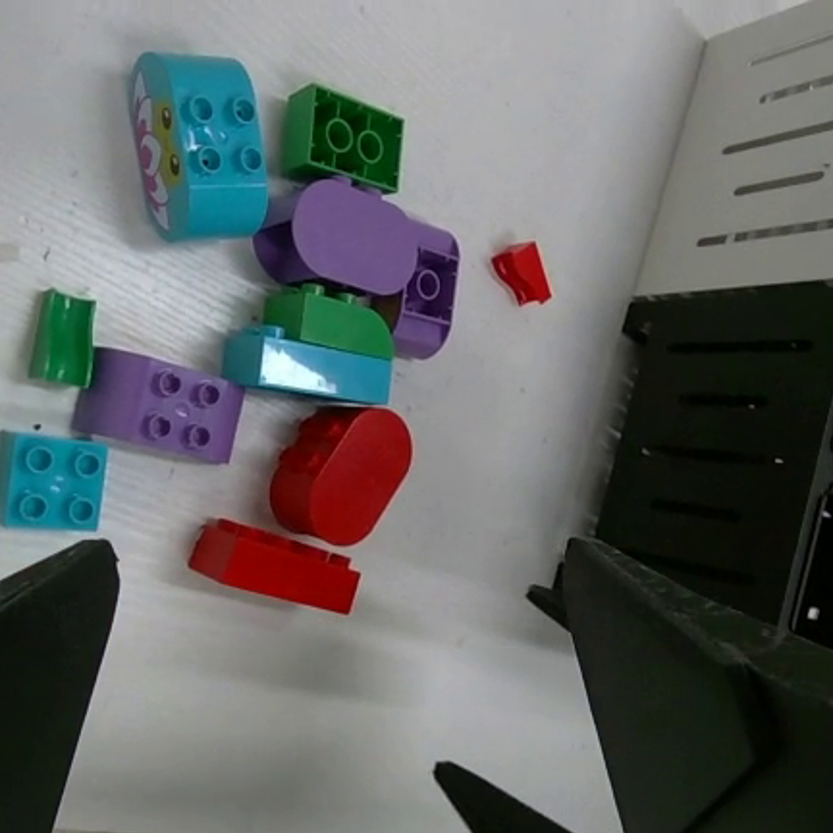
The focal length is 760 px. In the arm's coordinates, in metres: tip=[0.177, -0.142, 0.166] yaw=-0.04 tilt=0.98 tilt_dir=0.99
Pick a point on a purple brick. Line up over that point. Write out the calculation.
Purple brick: pixel (151, 403)
Going straight down, the gripper lands at: (97, 491)
Gap right in the picture ~ 0.020 m
Gap up in the picture ~ 0.030 m
Picture right, in the arm's axes = (cos(yaw), sin(yaw)) = (cos(-0.04), sin(-0.04)) = (0.999, -0.040)
Picture up, in the arm's axes = (-sin(yaw), cos(yaw)) = (0.040, 0.999)
Move = gap right * picture right + gap up * picture up = 0.020 * (0.999, -0.040) + 0.030 * (0.040, 0.999) = (0.021, 0.029) m
Goal = tip + move = (0.177, -0.142) + (0.021, 0.029) = (0.198, -0.113) m
Distance to move = sqrt(0.021**2 + 0.029**2) = 0.036 m
Lined up already (within 0.02 m)? 0.036 >= 0.02, so no
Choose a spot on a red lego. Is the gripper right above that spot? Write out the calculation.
Red lego: pixel (245, 558)
Going straight down, the gripper lands at: (97, 491)
Gap right in the picture ~ 0.052 m
Gap up in the picture ~ -0.029 m
Picture right, in the arm's axes = (cos(yaw), sin(yaw)) = (cos(-0.04), sin(-0.04)) = (0.999, -0.040)
Picture up, in the arm's axes = (-sin(yaw), cos(yaw)) = (0.040, 0.999)
Move = gap right * picture right + gap up * picture up = 0.052 * (0.999, -0.040) + (-0.029) * (0.040, 0.999) = (0.051, -0.031) m
Goal = tip + move = (0.177, -0.142) + (0.051, -0.031) = (0.228, -0.173) m
Distance to move = sqrt(0.051**2 + (-0.031)**2) = 0.060 m
Lined up (within 0.02 m)? 0.060 >= 0.02, so no
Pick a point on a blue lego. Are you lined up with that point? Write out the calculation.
Blue lego: pixel (193, 105)
Going straight down, the gripper lands at: (97, 491)
Gap right in the picture ~ 0.027 m
Gap up in the picture ~ 0.127 m
Picture right, in the arm's axes = (cos(yaw), sin(yaw)) = (cos(-0.04), sin(-0.04)) = (0.999, -0.040)
Picture up, in the arm's axes = (-sin(yaw), cos(yaw)) = (0.040, 0.999)
Move = gap right * picture right + gap up * picture up = 0.027 * (0.999, -0.040) + 0.127 * (0.040, 0.999) = (0.032, 0.126) m
Goal = tip + move = (0.177, -0.142) + (0.032, 0.126) = (0.209, -0.016) m
Distance to move = sqrt(0.032**2 + 0.126**2) = 0.130 m
Lined up (within 0.02 m)? 0.130 >= 0.02, so no
